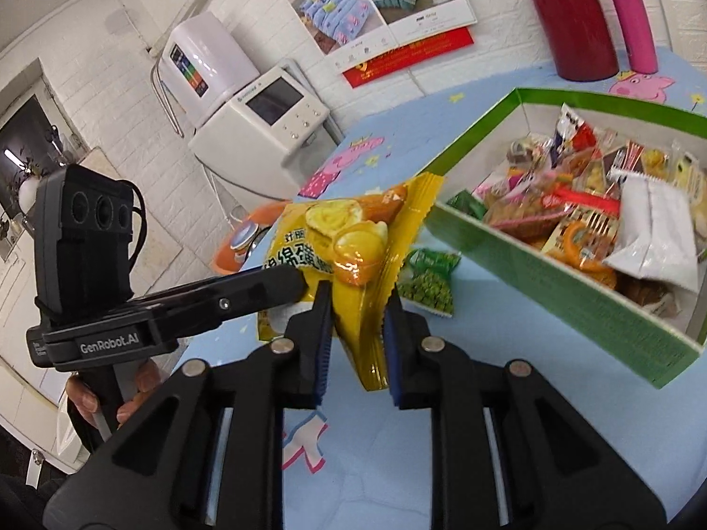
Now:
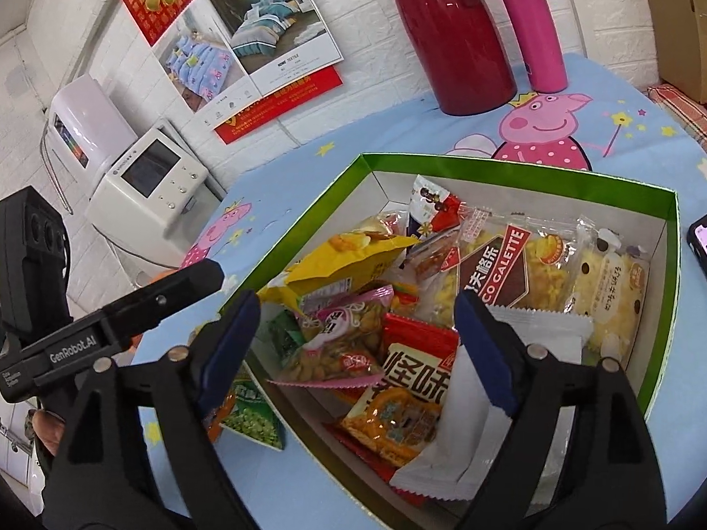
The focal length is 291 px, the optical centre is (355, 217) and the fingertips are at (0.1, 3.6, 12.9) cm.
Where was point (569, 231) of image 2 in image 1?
[666, 151]
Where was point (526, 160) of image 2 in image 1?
[639, 101]
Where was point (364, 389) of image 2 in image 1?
[554, 227]
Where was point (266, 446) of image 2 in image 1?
[437, 313]
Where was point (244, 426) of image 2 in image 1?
[421, 289]
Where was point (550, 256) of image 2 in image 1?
[657, 162]
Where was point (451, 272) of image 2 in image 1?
[597, 163]
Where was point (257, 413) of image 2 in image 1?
[437, 275]
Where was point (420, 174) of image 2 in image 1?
[565, 104]
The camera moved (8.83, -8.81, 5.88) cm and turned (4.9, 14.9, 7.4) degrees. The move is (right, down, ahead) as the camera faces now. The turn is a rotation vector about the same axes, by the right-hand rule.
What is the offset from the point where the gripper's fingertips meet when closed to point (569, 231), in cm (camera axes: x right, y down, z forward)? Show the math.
In image 1: (666, 151)
Lens distortion: too large to triangulate
Estimated depth ≈ 15.4 cm
Right of the camera ≈ 14.2 cm
Down from the camera ≈ 1.0 cm
From the fingertips = (right, down, depth) - fingertips = (14.2, 1.0, 15.4) - (0.1, 3.6, 12.9) = (14.1, -2.6, 2.5) cm
Would closing now pinch that exact spot? no
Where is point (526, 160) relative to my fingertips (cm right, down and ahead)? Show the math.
In image 1: (639, 101)
Lens distortion: too large to triangulate
Estimated depth ≈ 26.1 cm
Right of the camera ≈ 17.8 cm
Down from the camera ≈ -5.9 cm
From the fingertips = (right, down, depth) - fingertips = (17.8, -5.9, 26.1) - (0.1, 3.6, 12.9) = (17.7, -9.5, 13.2) cm
Would closing now pinch that exact spot? no
